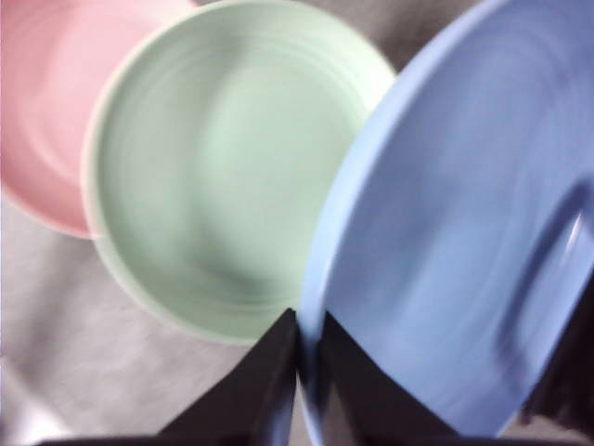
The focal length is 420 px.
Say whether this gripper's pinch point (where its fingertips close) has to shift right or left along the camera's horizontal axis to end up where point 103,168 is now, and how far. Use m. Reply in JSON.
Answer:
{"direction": "left", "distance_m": 0.104}

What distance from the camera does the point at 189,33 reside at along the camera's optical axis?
208 mm

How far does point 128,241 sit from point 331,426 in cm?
17.8

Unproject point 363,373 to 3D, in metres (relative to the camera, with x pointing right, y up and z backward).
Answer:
(0.012, -0.030, -0.083)

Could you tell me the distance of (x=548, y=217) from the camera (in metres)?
0.206

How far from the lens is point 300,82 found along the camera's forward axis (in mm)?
253

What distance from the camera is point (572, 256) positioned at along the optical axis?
0.225 m

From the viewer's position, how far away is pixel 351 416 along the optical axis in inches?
2.78

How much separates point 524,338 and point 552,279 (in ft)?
0.116

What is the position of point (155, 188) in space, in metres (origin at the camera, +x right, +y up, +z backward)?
(-0.086, 0.019, -0.241)

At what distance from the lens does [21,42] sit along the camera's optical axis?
295 mm

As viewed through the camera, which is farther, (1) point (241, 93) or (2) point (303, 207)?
(2) point (303, 207)

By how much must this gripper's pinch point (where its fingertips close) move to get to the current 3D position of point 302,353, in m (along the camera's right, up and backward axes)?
(-0.002, -0.003, 0.019)

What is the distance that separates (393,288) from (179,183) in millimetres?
147

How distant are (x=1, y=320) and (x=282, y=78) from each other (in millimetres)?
476

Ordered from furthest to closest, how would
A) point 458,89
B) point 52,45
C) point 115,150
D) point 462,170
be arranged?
1. point 52,45
2. point 115,150
3. point 462,170
4. point 458,89

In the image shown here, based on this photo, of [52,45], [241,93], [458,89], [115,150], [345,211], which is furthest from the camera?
[52,45]

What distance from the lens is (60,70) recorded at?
0.314 m

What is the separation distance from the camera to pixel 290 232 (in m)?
0.281

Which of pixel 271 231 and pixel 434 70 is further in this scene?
pixel 271 231

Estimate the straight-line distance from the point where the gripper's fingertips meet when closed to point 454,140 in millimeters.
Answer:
83

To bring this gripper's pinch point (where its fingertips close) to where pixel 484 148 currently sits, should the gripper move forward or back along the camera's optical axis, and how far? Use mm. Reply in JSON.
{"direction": "forward", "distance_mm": 38}

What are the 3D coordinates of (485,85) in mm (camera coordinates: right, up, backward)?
(62, 46, -143)

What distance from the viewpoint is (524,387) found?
222 mm

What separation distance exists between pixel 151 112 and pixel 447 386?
0.668 ft

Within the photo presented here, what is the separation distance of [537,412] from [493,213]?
0.124 m

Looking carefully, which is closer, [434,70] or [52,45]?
[434,70]
